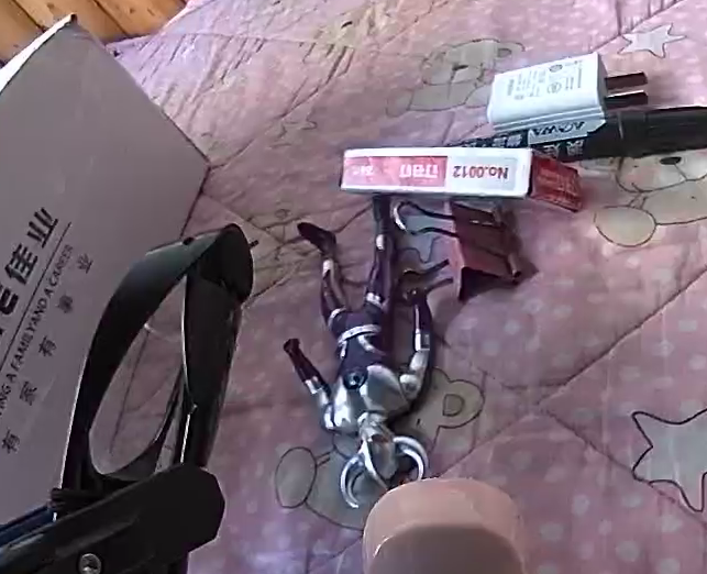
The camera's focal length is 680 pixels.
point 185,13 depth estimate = 25.5 inches
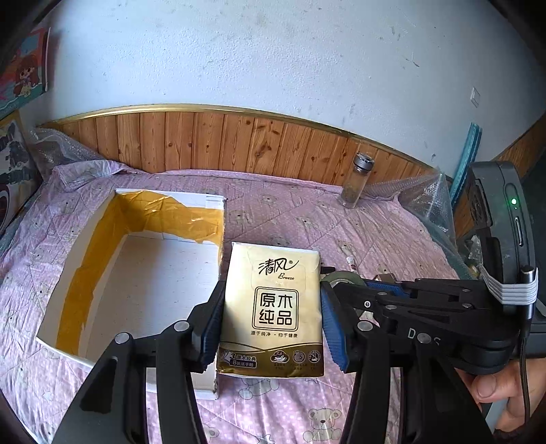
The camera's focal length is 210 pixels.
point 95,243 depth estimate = 10.4 inches
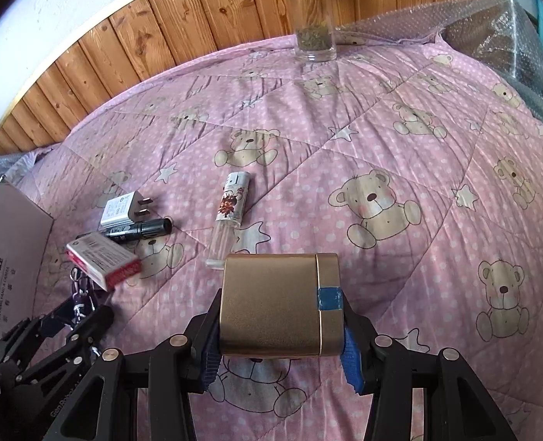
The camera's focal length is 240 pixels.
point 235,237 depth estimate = 6.5 inches
